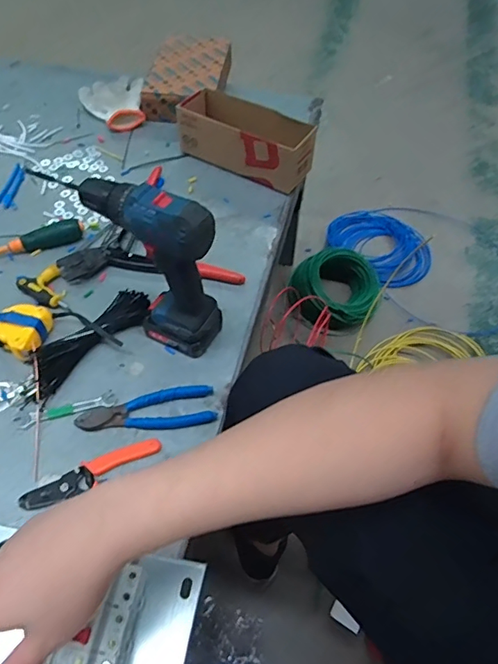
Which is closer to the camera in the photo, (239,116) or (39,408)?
(39,408)

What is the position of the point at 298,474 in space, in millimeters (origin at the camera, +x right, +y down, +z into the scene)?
(36, 105, 356)

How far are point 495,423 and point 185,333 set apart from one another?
0.386 m

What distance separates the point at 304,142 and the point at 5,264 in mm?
489

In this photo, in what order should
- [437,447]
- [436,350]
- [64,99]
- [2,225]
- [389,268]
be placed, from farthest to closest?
[389,268]
[436,350]
[64,99]
[2,225]
[437,447]

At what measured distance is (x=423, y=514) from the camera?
1.464ft

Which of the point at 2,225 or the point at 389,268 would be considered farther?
the point at 389,268

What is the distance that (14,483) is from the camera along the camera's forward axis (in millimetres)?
542

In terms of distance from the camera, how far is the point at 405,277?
1.337 metres

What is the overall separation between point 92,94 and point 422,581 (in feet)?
3.318

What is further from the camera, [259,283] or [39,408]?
[259,283]

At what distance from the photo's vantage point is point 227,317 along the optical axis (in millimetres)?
686

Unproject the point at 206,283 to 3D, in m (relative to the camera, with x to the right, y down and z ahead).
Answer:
(-0.060, -0.069, 0.708)

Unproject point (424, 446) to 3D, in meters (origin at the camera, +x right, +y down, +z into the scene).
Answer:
(0.126, 0.083, 0.350)

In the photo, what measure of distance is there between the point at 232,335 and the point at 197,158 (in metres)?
0.386

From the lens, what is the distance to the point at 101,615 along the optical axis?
40.3cm

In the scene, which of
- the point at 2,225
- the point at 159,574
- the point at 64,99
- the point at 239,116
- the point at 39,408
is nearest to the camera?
the point at 159,574

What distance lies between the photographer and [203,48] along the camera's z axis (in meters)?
1.019

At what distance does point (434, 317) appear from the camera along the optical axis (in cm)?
124.6

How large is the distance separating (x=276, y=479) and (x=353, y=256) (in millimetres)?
947

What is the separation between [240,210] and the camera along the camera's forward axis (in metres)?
0.824

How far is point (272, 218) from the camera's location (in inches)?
31.80

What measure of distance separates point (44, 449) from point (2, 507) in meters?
0.074
